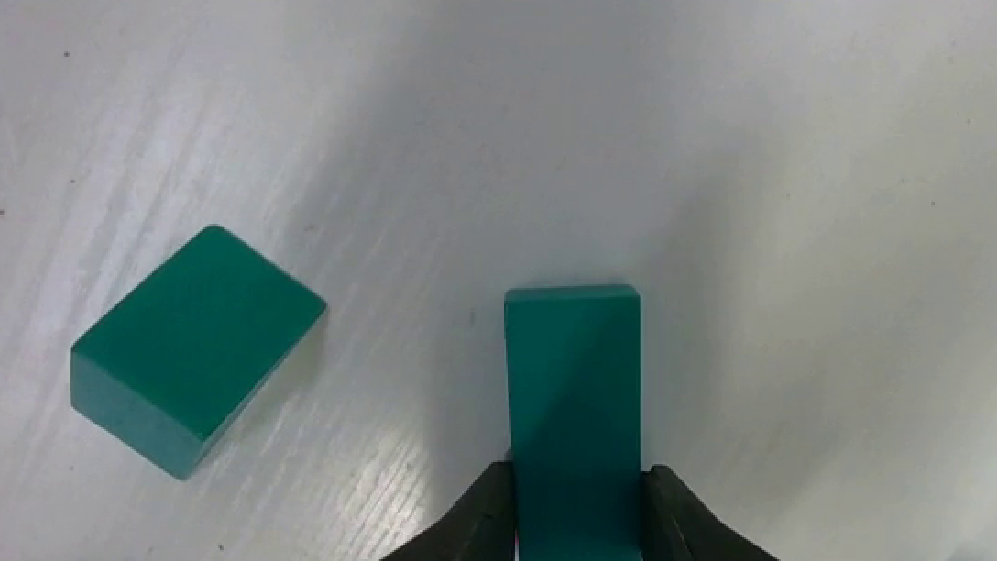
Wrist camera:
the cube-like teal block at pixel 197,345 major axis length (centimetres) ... 4.4
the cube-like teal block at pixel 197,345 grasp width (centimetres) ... 2.6
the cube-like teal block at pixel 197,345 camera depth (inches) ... 4.8
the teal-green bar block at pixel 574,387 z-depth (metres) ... 0.136
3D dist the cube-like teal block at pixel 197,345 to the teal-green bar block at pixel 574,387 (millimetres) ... 66
